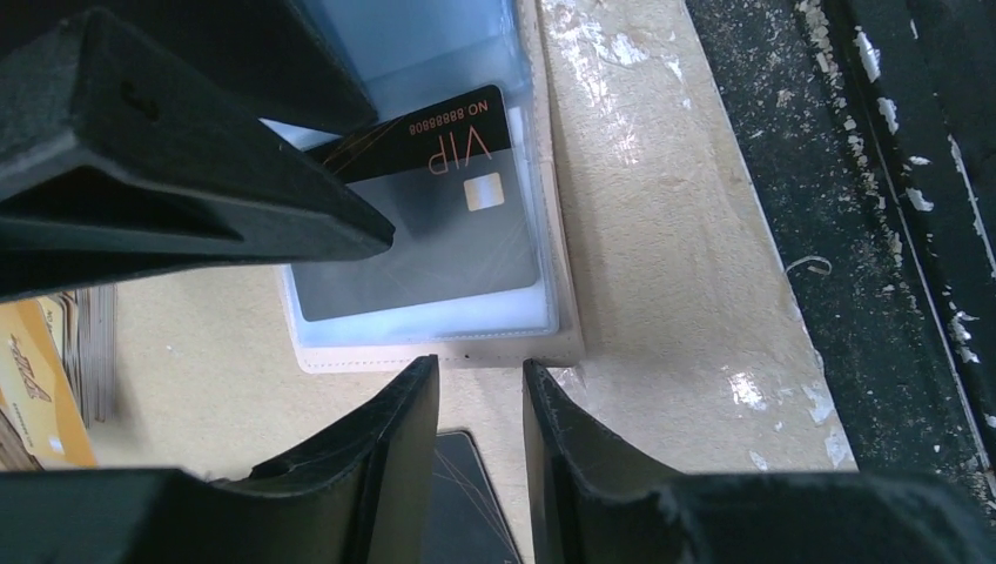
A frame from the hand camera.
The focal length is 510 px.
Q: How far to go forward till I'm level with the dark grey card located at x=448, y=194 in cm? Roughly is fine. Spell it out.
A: Four centimetres.
